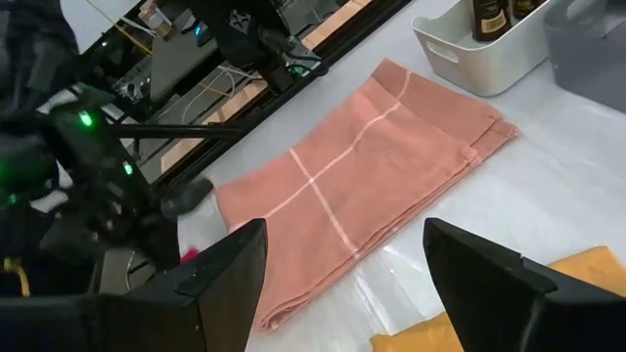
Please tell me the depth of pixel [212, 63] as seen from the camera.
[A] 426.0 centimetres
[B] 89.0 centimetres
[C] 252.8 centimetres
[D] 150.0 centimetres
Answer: B
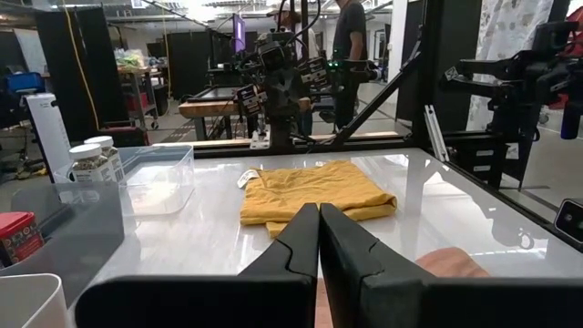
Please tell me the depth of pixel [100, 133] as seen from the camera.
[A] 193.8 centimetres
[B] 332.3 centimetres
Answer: B
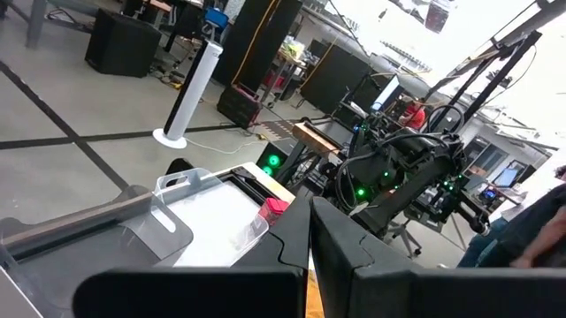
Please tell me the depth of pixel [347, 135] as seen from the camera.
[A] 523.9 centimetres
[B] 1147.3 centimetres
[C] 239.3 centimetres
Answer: C
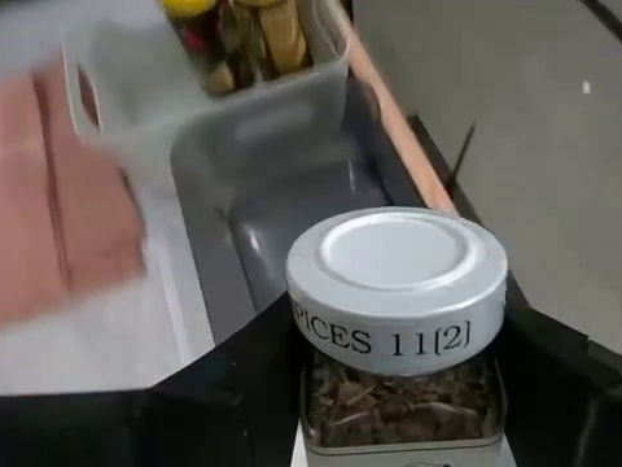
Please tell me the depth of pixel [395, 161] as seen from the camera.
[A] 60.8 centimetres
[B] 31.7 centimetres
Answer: B
